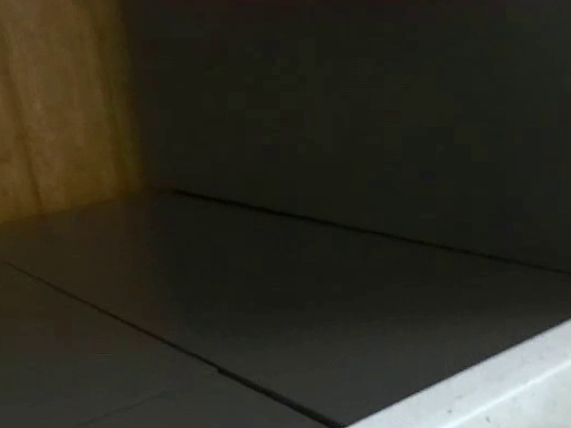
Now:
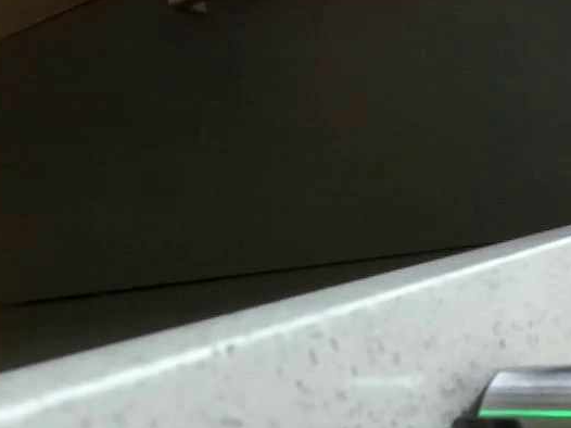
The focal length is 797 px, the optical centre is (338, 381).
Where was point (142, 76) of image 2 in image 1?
[268, 21]
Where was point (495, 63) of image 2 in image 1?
[548, 108]
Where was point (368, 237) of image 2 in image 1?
[430, 228]
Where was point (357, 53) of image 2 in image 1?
[438, 59]
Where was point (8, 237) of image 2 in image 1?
[166, 129]
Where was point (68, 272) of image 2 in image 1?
[208, 174]
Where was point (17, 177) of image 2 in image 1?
[173, 79]
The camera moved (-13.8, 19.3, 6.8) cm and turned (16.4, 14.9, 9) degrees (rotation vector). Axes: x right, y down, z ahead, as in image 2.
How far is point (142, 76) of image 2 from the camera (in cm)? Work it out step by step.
Same point in image 1: (268, 21)
Lens distortion: small
Corrected for the turn = (268, 21) rotated by (-16.4, -14.9, -9) degrees = (25, 287)
Disparity in y = 287 − 76 = 211 px
Pixels from centre = 287 − 381 = -94 px
Depth = (focal length × move down − pixels from centre × move ahead) / disparity = (797 × 19.3 − (-94) × 6.8) / 211 = (15382.1 − (-639.2)) / 211 = 16021.3 / 211 = 75.9 cm
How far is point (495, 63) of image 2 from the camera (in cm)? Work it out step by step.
Same point in image 1: (548, 108)
Lens distortion: small
Corrected for the turn = (548, 108) rotated by (-16.4, -14.9, -9) degrees = (306, 339)
Disparity in y = 339 − 63 = 276 px
Pixels from centre = 339 − 381 = -42 px
Depth = (focal length × move down − pixels from centre × move ahead) / disparity = (797 × 19.3 − (-42) × 6.8) / 276 = (15382.1 − (-285.6)) / 276 = 15667.7 / 276 = 56.8 cm
